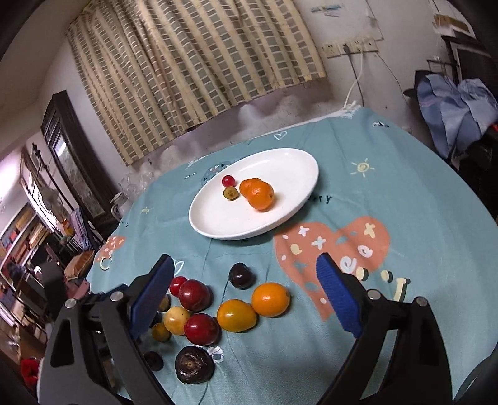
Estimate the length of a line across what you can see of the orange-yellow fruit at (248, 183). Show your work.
Physical span ≈ 3.7 cm
Edges: (240, 193), (253, 178)
Span in pixels = √((253 - 240)² + (193 - 178)²) = 20 px
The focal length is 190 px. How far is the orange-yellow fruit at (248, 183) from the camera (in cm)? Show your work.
Distance = focal length × physical span / span in pixels = 190 × 3.7 / 20 = 35.1 cm
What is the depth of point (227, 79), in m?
0.886
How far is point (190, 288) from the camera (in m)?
0.214
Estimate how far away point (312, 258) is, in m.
0.213
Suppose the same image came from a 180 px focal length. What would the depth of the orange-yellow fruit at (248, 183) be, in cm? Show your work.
Distance = focal length × physical span / span in pixels = 180 × 3.7 / 20 = 33.3 cm
